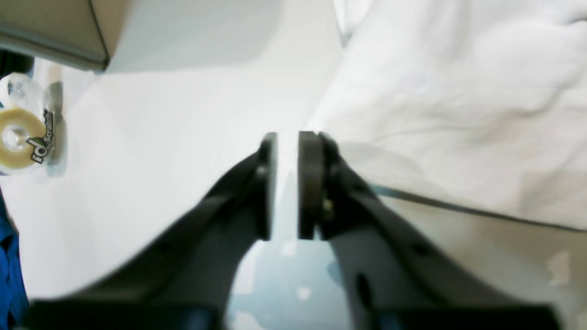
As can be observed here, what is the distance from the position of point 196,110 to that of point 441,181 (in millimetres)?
189

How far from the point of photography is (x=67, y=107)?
26.7 centimetres

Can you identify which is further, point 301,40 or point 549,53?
point 301,40

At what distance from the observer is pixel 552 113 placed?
0.127m

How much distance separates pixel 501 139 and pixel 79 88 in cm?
37.1

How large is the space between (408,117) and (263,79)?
0.352ft

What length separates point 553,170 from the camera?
0.125m

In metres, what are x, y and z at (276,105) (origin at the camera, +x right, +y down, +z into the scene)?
(-0.016, -0.046, 0.183)

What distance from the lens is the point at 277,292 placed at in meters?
0.179

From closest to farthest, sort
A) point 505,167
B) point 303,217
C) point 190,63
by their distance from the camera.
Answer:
point 303,217, point 505,167, point 190,63

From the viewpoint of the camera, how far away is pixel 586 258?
4.75 inches

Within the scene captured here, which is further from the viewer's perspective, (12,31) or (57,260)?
(57,260)

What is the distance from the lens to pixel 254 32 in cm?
19.2

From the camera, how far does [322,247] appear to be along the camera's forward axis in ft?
0.551

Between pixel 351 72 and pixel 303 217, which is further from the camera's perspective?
pixel 351 72

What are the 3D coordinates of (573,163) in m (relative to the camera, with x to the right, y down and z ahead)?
(0.138, -0.002, 0.122)

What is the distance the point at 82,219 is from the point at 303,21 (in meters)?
0.289

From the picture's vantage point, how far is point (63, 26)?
0.213 m

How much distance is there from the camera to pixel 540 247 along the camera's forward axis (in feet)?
0.418

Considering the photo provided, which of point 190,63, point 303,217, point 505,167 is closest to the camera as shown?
point 303,217

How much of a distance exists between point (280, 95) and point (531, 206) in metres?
0.162

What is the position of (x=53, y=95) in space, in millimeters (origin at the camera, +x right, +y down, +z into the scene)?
(-274, -82, 275)

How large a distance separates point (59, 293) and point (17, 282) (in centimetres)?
8.8
